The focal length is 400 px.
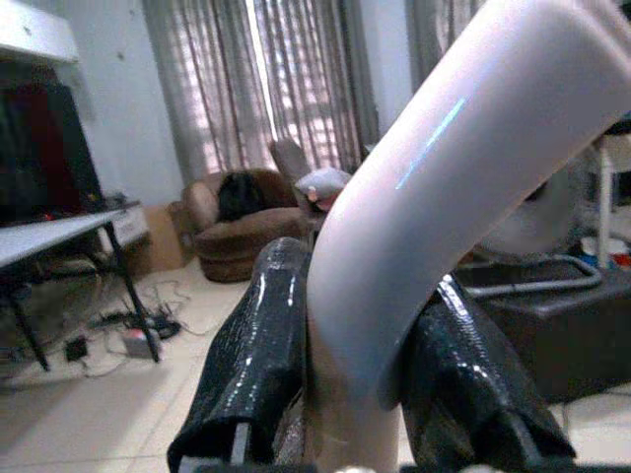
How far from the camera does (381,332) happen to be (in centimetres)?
6.5

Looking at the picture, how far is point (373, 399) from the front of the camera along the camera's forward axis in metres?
0.068

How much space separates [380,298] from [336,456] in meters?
0.036

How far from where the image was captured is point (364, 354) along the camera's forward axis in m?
0.065

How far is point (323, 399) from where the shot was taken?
2.81 inches

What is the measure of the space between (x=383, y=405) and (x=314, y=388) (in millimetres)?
13

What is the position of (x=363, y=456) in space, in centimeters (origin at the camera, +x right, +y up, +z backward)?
(0.9, -4.3, -7.6)

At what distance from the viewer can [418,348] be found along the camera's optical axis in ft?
0.205

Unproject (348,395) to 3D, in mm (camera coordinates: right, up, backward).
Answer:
(5, -28, -68)

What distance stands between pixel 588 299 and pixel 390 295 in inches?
45.55

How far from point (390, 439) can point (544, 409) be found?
0.029m

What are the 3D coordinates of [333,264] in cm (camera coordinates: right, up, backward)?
(0.3, -0.5, -6.7)

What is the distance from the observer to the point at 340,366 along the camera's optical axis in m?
0.067

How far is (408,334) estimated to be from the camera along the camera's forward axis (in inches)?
2.60

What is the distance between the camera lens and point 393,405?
7.1cm

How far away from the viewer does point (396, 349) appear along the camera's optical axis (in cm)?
6.6

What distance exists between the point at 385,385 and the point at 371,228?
0.089ft
